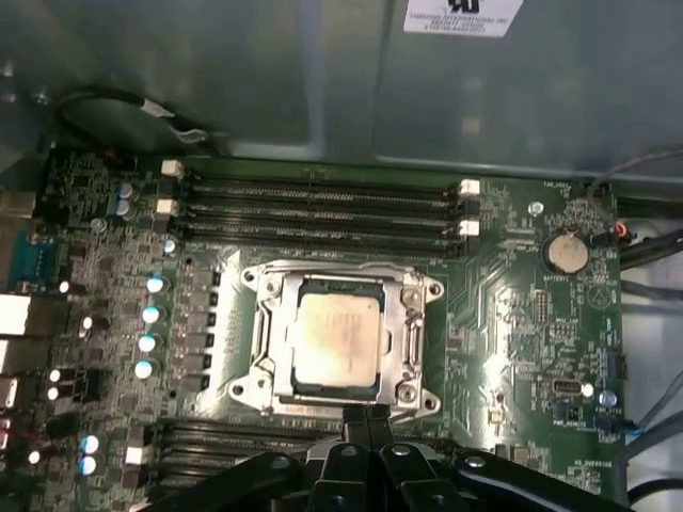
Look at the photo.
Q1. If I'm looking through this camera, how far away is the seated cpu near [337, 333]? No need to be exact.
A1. About 20 centimeters.

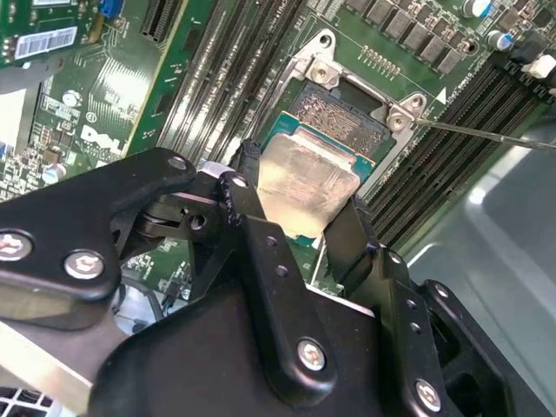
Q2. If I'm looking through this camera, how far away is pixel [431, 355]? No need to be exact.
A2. About 8 centimeters.

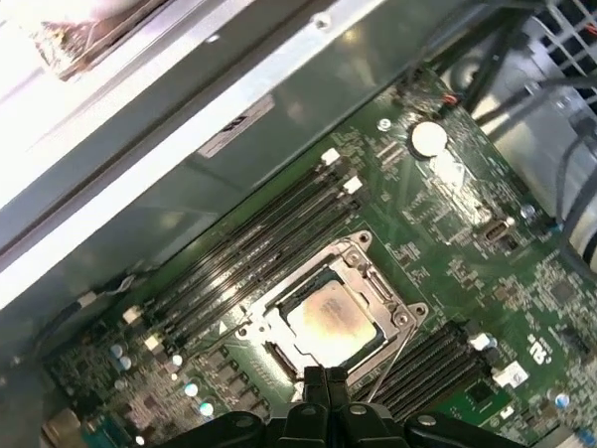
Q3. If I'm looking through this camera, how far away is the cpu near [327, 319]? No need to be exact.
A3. About 23 centimeters.

